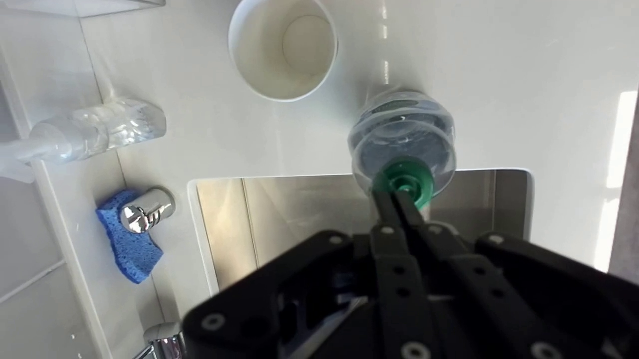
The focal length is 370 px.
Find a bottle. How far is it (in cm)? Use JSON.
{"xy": [98, 128], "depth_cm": 38.2}
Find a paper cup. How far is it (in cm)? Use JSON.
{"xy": [282, 35], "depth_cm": 38.7}
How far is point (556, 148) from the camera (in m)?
0.381
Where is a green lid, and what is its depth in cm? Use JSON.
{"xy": [393, 180], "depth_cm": 19.4}
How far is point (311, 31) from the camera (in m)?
0.384
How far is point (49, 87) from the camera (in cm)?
39.4
